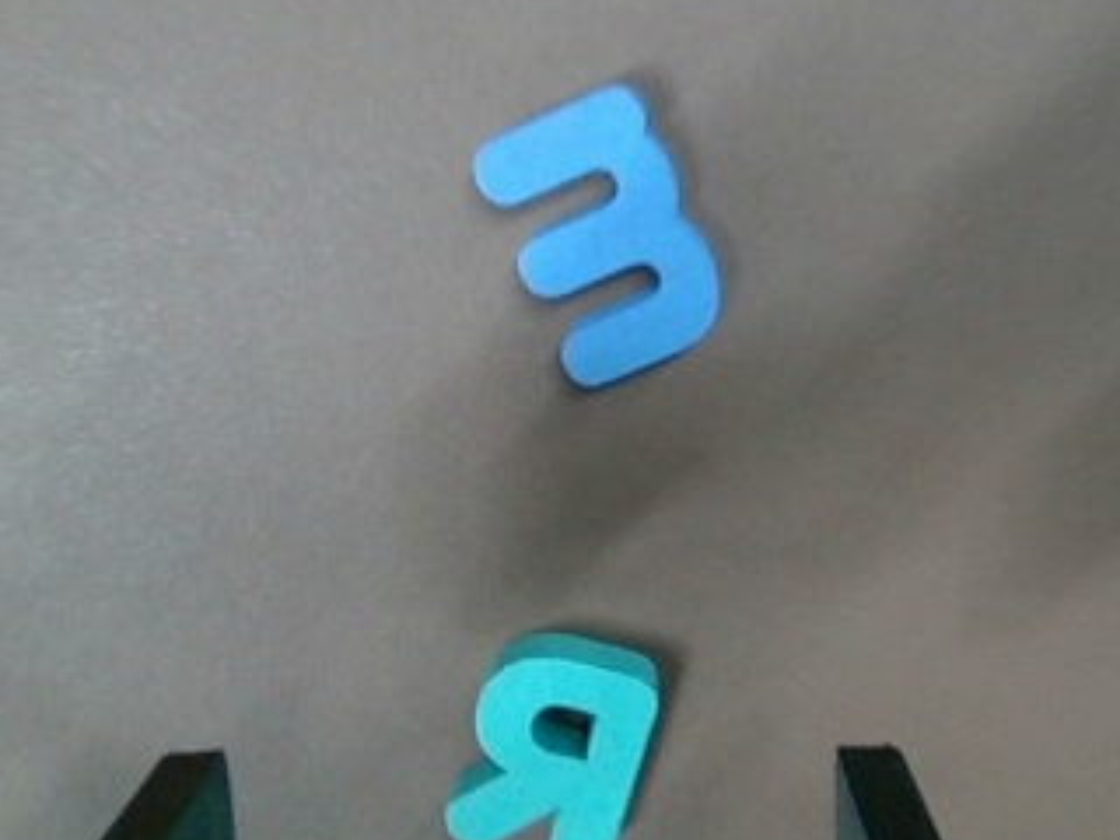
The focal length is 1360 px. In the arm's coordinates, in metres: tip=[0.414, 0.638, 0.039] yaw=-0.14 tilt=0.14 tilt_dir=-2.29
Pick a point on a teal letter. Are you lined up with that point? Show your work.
Teal letter: at (565, 705)
Going straight down, the gripper lands at: (567, 647)
Error right in the picture ~ -0.001 m
Error up in the picture ~ -0.009 m
Picture right, in the arm's axes = (cos(yaw), sin(yaw)) = (cos(-0.14), sin(-0.14)) = (0.990, -0.140)
Picture up, in the arm's axes = (-sin(yaw), cos(yaw)) = (0.140, 0.990)
Move = error right * picture right + error up * picture up = -0.001 * (0.990, -0.140) + (-0.009) * (0.140, 0.990) = (-0.002, -0.009) m
Goal = tip + move = (0.414, 0.638) + (-0.002, -0.009) = (0.412, 0.629) m
Distance to move = sqrt((-0.002)**2 + (-0.009)**2) = 0.009 m
Lined up (within 0.02 m)? 0.009 < 0.02, so yes
